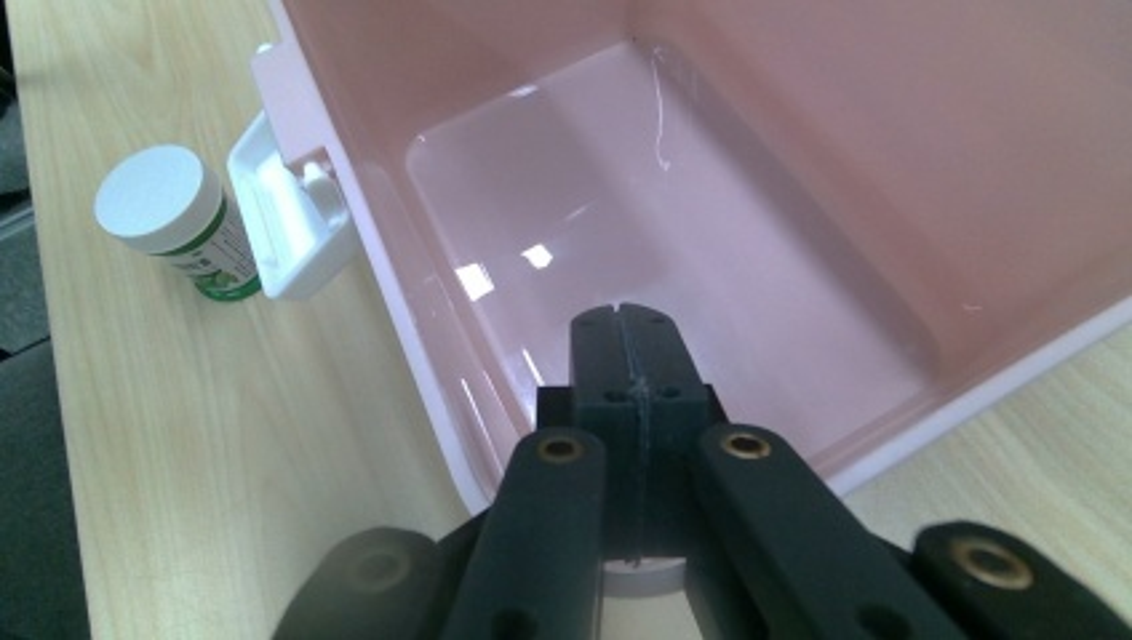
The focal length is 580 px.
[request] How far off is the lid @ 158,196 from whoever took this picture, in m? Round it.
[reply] 0.21 m
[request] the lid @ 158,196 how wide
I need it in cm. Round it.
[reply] 4 cm
